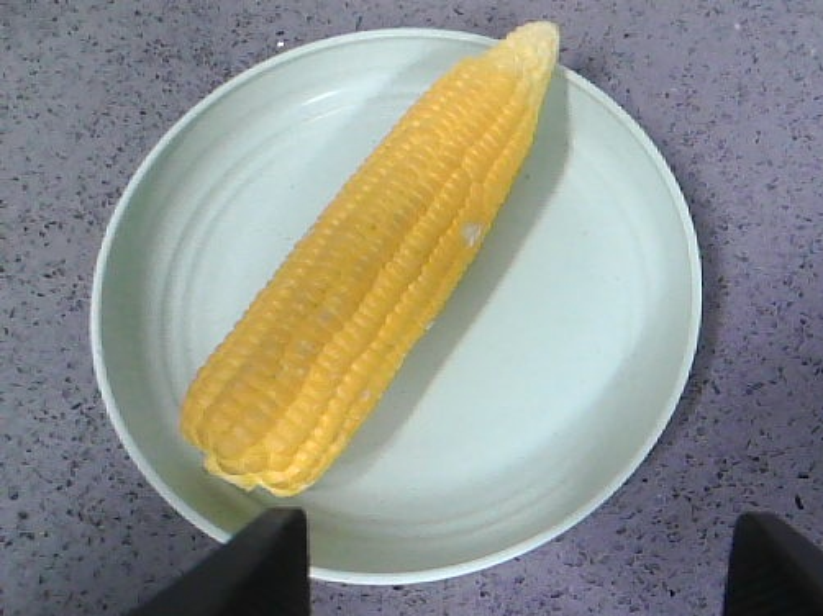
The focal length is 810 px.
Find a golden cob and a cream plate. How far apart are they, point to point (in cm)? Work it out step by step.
Golden cob: at (279, 400), depth ~ 22.5 cm
Cream plate: at (536, 394), depth ~ 27.2 cm
Difference across the image ~ 7.2 cm
Depth difference = 27.2 - 22.5 = 4.7 cm
Straight-line distance = sqrt(difference across the image**2 + depth difference**2) = sqrt(7.2**2 + 4.7**2) = 8.6 cm
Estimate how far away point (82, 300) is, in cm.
28.9
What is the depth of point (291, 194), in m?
0.296
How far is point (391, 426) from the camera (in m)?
0.268
